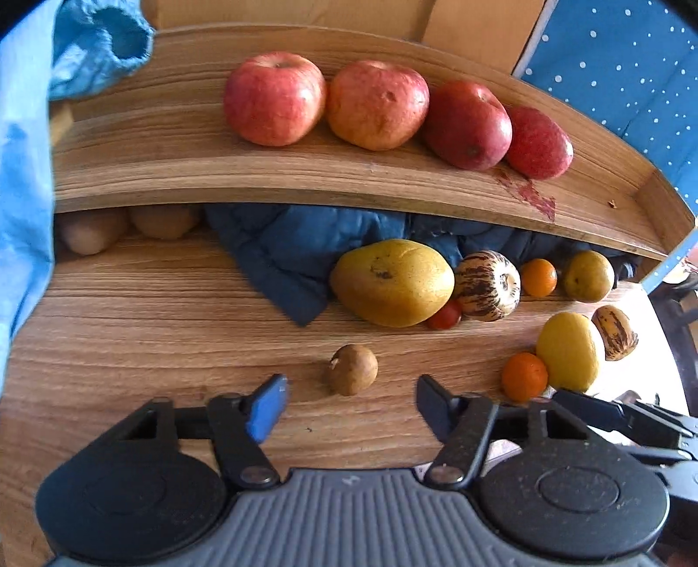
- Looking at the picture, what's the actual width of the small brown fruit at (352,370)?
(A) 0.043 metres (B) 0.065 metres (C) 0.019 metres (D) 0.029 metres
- (D)
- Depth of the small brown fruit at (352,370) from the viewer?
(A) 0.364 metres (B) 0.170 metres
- (B)
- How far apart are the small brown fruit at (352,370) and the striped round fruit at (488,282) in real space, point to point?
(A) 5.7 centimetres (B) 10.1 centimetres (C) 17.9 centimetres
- (B)
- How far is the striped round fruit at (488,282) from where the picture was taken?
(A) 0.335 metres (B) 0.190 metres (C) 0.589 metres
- (B)
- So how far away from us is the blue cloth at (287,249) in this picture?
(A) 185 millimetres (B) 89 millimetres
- (A)
